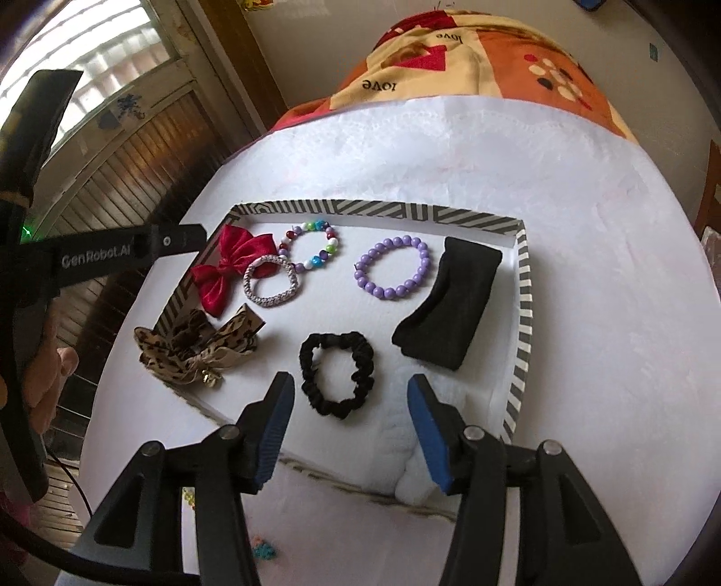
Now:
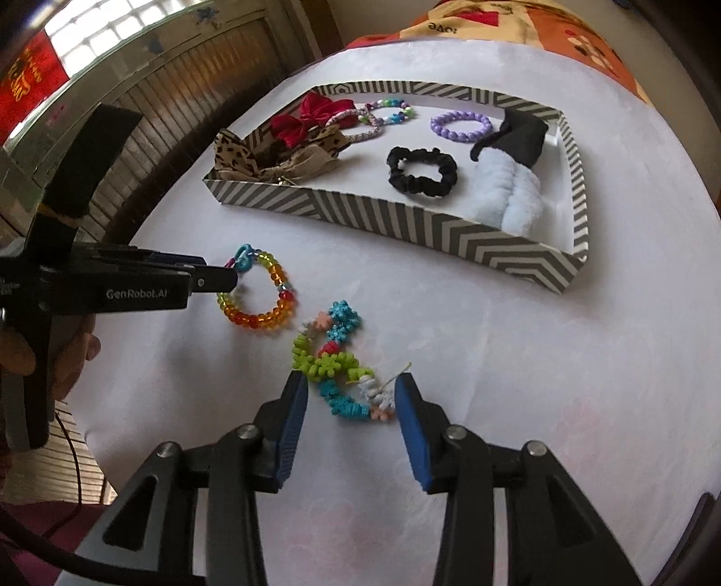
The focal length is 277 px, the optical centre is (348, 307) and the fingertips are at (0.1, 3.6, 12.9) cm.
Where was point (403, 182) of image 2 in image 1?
[314, 396]
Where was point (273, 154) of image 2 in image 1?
[194, 332]
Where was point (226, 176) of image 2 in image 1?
[155, 372]
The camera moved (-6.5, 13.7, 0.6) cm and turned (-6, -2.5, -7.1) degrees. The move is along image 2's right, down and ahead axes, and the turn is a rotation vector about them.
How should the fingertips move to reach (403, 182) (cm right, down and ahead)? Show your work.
In image 1: (314, 396)
Lens distortion: too large to triangulate
Depth by eye ≈ 19.2 cm
Right of the camera ≈ 4.2 cm
Down from the camera ≈ -9.5 cm
From the fingertips = (right, down, depth) − fingertips = (4.2, -9.5, 19.2) − (0.1, 3.6, 12.9) = (4.1, -13.1, 6.3) cm
Between the fingers? no
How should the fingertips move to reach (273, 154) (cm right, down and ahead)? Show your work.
In image 1: (194, 332)
Lens distortion: too large to triangulate
Depth by eye ≈ 24.5 cm
Right of the camera ≈ -7.7 cm
Down from the camera ≈ -15.7 cm
From the fingertips = (right, down, depth) − fingertips = (-7.7, -15.7, 24.5) − (0.1, 3.6, 12.9) = (-7.8, -19.3, 11.6) cm
Between the fingers? no
